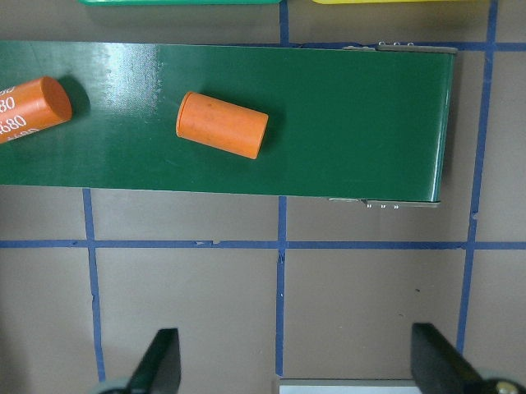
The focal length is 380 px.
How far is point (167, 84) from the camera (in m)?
0.39
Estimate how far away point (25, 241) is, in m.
0.49
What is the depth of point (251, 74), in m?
0.39
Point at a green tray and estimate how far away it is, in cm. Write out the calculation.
Position in the image: (358, 118)
Edge pixels: (74, 115), (445, 127)
Apparent span = √((445 - 74)² + (127 - 115)²) = 371 px
True span ≈ 38.3 cm
Distance = focal length · true span / apparent span = 380 · 38.3 / 371 = 39.2 cm
